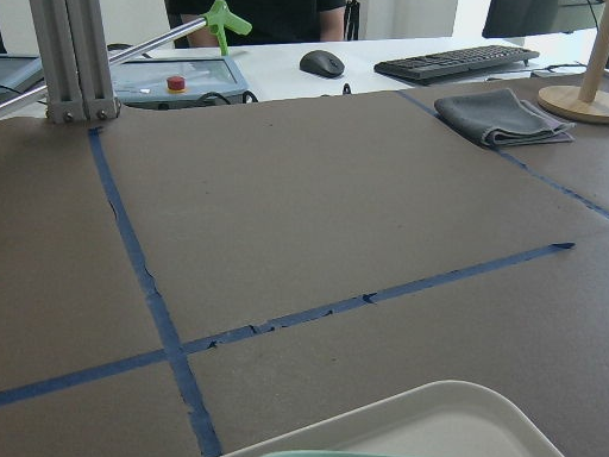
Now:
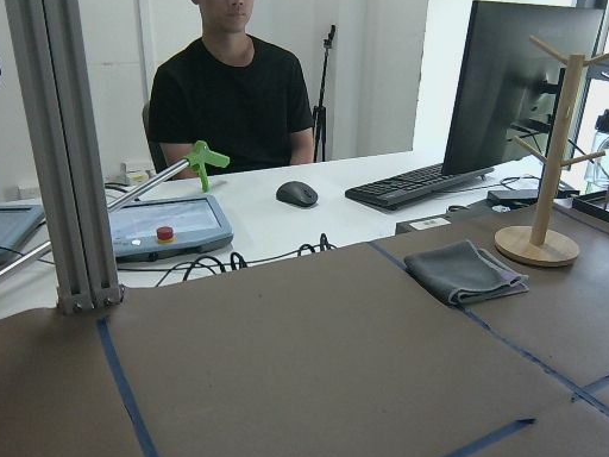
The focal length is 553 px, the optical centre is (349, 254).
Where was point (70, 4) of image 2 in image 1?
out of view
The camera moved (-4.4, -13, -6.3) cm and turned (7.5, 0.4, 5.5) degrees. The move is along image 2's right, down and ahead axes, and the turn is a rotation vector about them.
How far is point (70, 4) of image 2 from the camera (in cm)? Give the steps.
In image 1: out of view, so can't triangulate
Depth ≈ 51.6 cm
